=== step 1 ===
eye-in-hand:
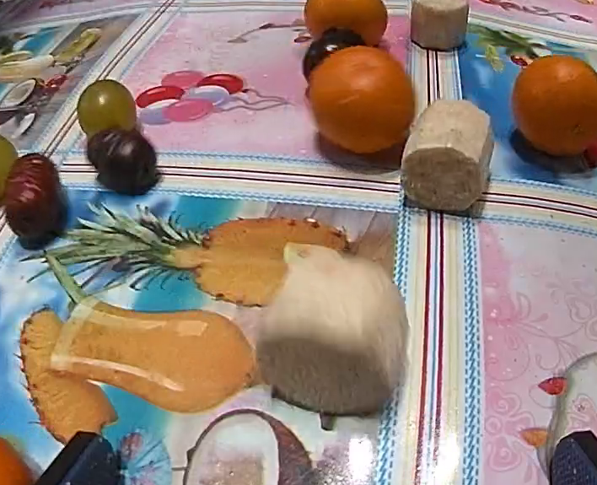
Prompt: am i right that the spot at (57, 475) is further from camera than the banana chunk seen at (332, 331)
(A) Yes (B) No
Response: (B) No

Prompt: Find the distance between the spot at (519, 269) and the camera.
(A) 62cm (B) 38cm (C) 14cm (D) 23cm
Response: (C) 14cm

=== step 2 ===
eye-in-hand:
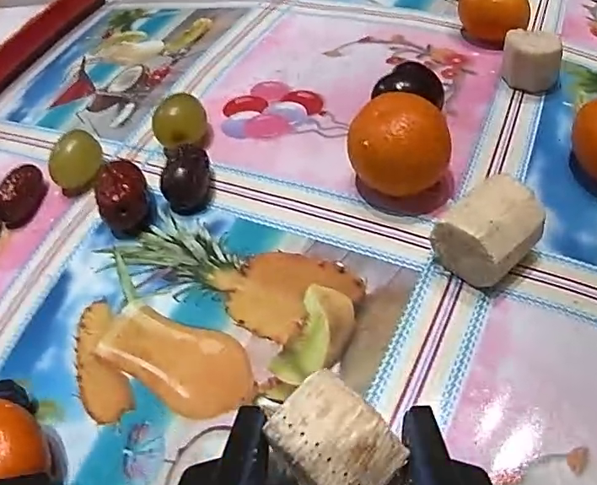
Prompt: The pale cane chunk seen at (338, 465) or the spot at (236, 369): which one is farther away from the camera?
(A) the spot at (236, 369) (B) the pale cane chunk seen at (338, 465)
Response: (A) the spot at (236, 369)

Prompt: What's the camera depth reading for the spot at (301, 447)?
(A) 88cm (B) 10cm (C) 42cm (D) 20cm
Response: (B) 10cm

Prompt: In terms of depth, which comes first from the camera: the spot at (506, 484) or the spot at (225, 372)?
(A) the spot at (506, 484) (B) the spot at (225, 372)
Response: (A) the spot at (506, 484)

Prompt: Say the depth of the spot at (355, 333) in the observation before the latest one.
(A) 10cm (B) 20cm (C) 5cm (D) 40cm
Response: (A) 10cm

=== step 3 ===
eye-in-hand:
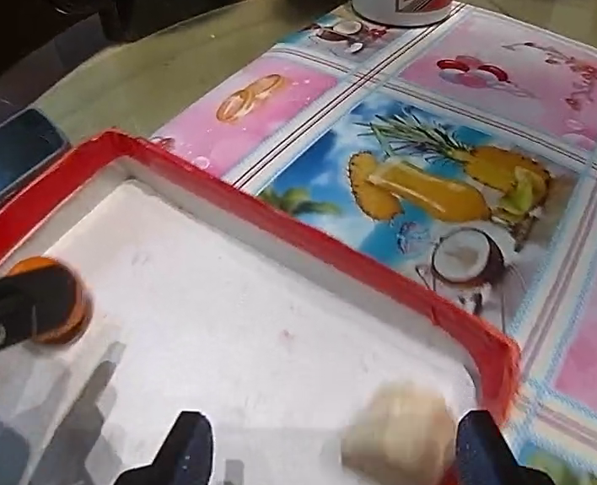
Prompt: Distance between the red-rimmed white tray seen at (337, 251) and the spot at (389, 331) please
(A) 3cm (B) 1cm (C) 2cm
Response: (A) 3cm

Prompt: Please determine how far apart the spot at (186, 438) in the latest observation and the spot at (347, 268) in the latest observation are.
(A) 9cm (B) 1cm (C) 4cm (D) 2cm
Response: (A) 9cm

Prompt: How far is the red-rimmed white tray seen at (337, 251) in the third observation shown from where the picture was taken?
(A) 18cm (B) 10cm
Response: (A) 18cm

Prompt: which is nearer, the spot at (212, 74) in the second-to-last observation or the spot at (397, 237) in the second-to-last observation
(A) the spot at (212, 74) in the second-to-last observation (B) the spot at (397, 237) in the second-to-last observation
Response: (B) the spot at (397, 237) in the second-to-last observation

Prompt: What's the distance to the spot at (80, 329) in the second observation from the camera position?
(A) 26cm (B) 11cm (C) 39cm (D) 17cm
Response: (D) 17cm

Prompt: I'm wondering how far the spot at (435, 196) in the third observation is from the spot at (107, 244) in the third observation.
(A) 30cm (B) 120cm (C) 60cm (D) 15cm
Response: (D) 15cm

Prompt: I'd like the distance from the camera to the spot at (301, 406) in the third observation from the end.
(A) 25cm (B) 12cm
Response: (B) 12cm

